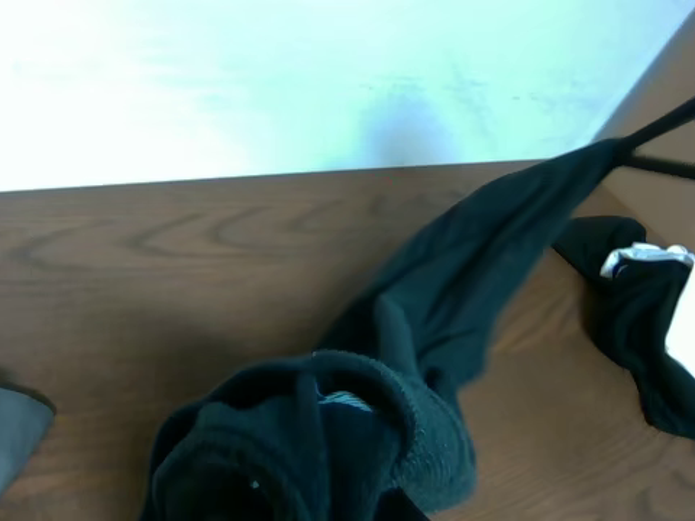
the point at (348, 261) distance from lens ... 24 inches.
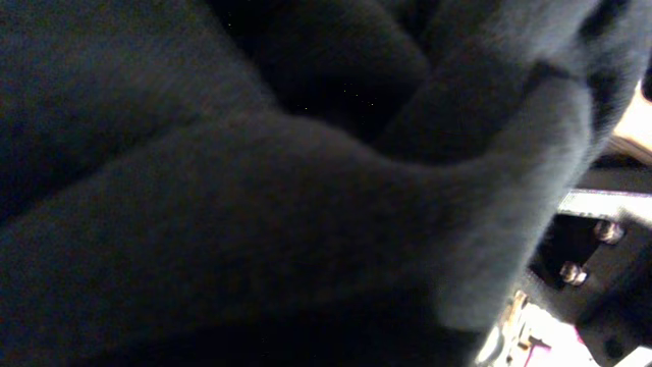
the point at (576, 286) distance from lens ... 5 inches.
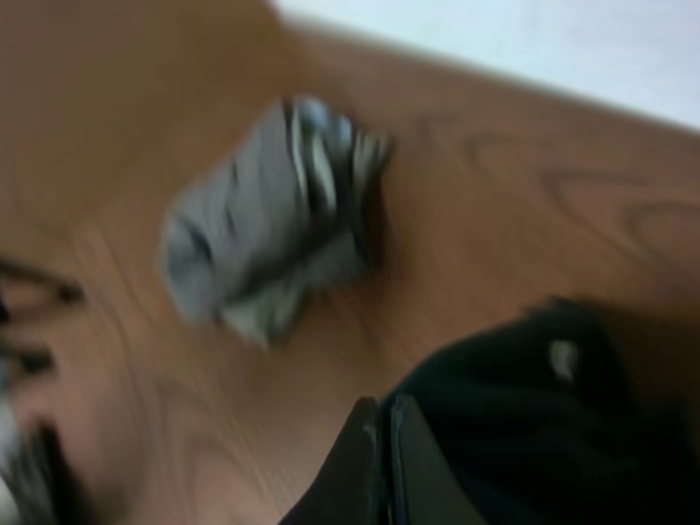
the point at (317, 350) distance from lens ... 20 inches.
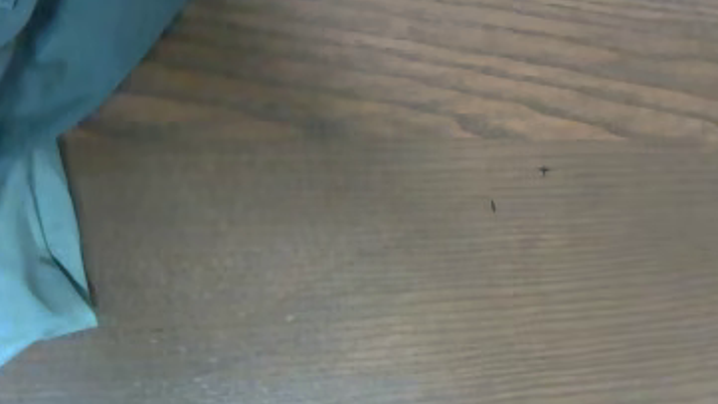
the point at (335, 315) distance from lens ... 12 inches.
